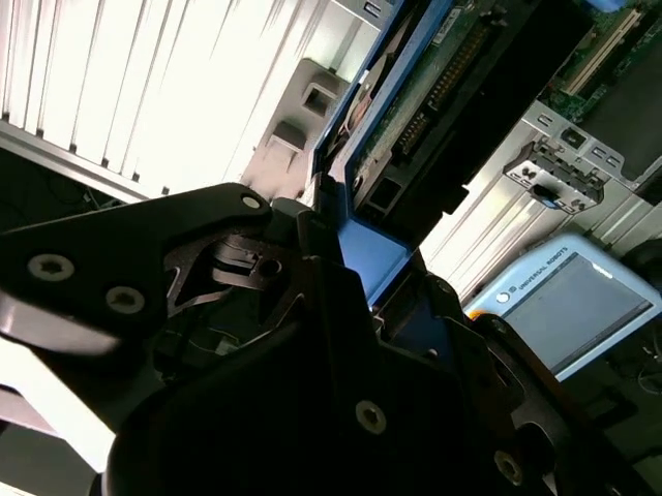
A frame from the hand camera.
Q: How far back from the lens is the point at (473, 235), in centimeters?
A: 54.7
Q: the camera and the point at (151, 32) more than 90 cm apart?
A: No.
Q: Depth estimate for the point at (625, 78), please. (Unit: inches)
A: 16.3
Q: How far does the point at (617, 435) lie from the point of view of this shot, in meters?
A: 2.075
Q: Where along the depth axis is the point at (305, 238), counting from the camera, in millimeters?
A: 109
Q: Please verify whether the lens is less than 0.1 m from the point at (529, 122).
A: No.
